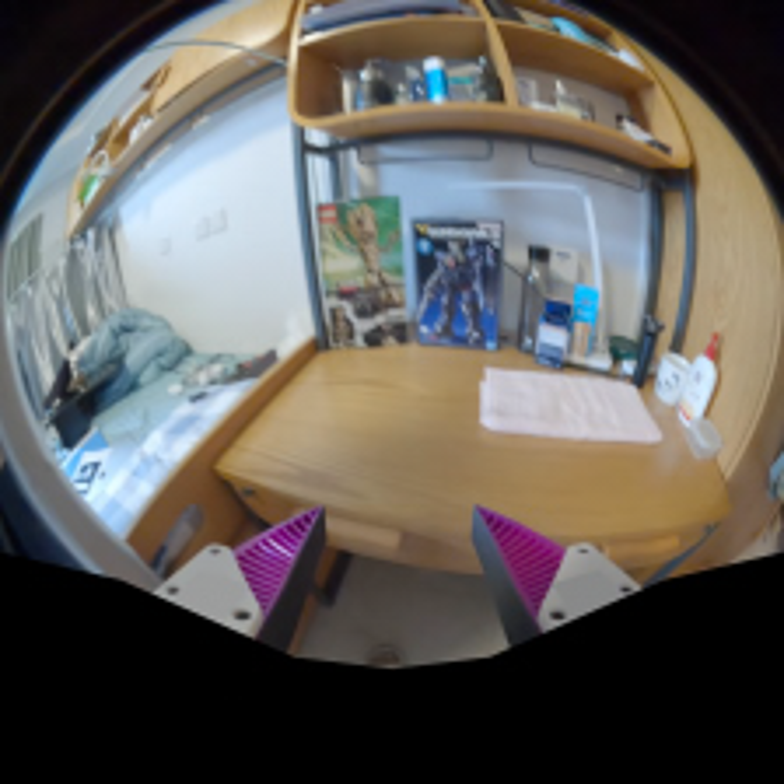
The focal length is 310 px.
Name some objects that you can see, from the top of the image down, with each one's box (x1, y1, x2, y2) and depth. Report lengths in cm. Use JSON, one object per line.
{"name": "white desk lamp", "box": [452, 182, 612, 371], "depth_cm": 59.4}
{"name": "blue robot model box", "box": [413, 220, 504, 350], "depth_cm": 59.7}
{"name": "clear plastic container", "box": [518, 245, 550, 354], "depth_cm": 58.7}
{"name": "pink towel", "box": [480, 368, 662, 444], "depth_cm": 51.3}

